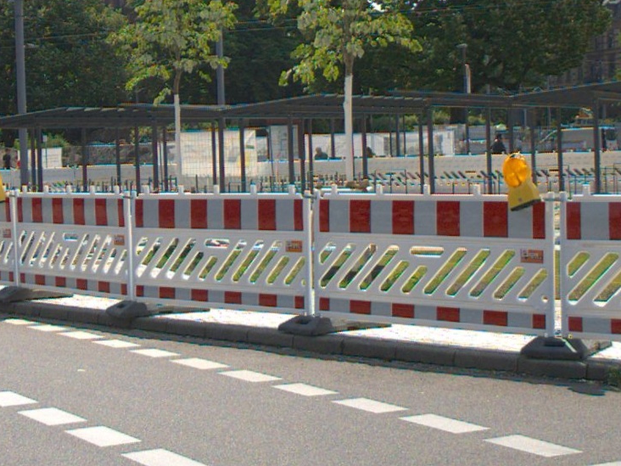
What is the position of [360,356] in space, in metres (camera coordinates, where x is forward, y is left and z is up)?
(10.34, -0.36, -0.86)

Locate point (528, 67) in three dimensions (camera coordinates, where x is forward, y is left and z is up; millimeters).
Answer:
(73382, -11357, 8315)

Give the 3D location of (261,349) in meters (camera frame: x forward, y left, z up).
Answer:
(10.61, 0.38, -0.85)

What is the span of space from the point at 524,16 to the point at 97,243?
46.7m

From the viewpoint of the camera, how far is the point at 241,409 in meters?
7.99

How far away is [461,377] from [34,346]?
344 centimetres

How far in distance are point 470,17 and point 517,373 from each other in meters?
61.6

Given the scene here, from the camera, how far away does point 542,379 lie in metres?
9.27

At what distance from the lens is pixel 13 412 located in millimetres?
8077

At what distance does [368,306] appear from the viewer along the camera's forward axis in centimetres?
1094

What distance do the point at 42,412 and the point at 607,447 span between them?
312cm

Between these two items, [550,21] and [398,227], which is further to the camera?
[550,21]

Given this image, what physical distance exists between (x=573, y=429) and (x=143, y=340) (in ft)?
15.1

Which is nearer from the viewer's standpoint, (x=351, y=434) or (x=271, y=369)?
(x=351, y=434)

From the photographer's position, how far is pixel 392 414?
7.77 metres

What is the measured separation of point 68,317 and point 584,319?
5360 mm

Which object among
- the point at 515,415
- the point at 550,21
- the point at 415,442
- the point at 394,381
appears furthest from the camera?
the point at 550,21

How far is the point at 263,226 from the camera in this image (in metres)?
11.8

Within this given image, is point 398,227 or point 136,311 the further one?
point 136,311

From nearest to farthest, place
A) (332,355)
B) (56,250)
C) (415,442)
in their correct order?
(415,442) < (332,355) < (56,250)

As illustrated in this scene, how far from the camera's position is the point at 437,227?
34.5 feet

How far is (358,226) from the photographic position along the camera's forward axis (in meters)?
11.0

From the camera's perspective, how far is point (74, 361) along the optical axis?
9.98 m
